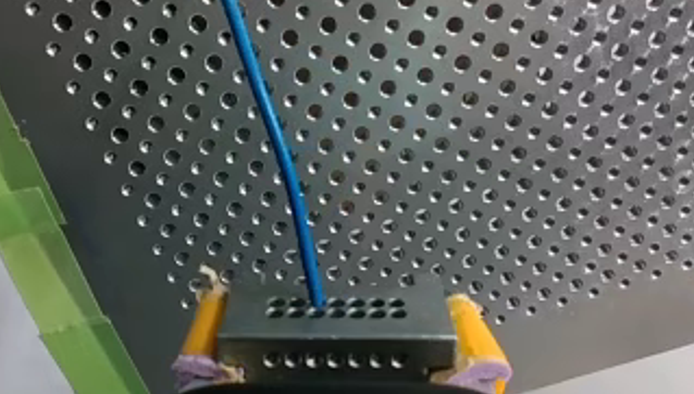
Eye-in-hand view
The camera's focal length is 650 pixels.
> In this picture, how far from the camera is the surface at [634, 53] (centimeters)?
33.3 centimeters
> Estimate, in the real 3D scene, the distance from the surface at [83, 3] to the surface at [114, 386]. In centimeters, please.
22.6 centimeters
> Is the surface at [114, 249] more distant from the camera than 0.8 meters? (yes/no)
no
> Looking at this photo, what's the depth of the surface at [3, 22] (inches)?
11.7 inches
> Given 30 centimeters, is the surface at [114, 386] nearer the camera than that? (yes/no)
no
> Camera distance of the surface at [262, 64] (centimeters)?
31.7 centimeters
